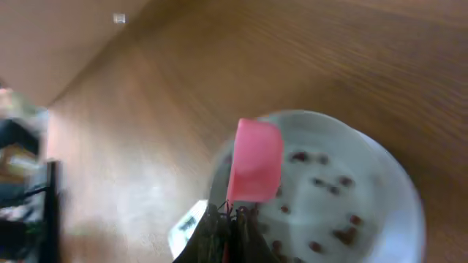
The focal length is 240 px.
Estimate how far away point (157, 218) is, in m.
0.31
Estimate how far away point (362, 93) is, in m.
0.25
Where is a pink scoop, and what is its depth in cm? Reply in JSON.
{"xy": [257, 156], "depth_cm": 10.4}
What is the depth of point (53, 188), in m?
0.48
